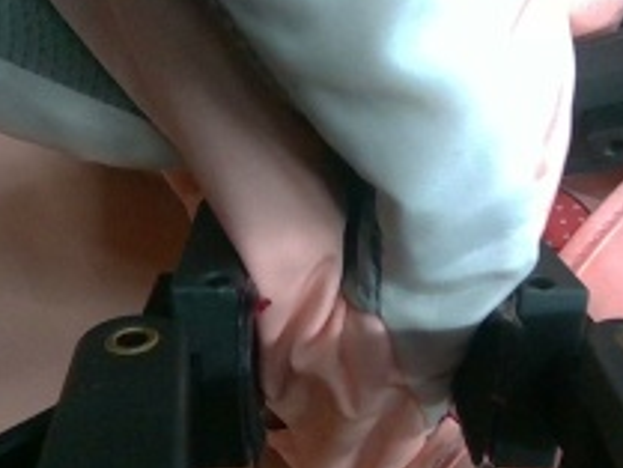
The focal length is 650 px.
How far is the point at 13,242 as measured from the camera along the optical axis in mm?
146

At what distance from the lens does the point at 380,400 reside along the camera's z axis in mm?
88

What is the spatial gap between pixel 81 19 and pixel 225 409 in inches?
2.09

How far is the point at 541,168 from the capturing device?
0.236 ft

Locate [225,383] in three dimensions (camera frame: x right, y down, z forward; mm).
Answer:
(-11, 18, 80)

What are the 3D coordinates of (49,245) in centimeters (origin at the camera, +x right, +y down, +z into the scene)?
(-6.1, 0.3, 14.9)

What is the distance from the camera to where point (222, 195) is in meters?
0.081

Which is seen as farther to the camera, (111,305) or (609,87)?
(111,305)

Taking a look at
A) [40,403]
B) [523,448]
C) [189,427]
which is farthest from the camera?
[40,403]

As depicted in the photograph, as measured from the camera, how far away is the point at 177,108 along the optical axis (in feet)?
0.256

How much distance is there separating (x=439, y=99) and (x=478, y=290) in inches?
1.05

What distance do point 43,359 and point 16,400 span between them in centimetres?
1.0

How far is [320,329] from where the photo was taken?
85 mm

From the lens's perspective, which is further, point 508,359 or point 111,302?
point 111,302

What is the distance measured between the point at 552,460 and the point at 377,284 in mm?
31

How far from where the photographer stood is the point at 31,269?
0.146 metres

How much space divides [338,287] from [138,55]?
0.038m

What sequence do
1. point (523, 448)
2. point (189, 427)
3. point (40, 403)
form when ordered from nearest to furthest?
point (189, 427) < point (523, 448) < point (40, 403)

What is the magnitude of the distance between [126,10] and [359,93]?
3.1cm

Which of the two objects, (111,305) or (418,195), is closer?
(418,195)

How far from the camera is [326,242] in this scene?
8.4 cm

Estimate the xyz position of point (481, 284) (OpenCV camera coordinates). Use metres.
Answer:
(0.020, 0.006, 0.078)

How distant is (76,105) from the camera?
0.084 meters
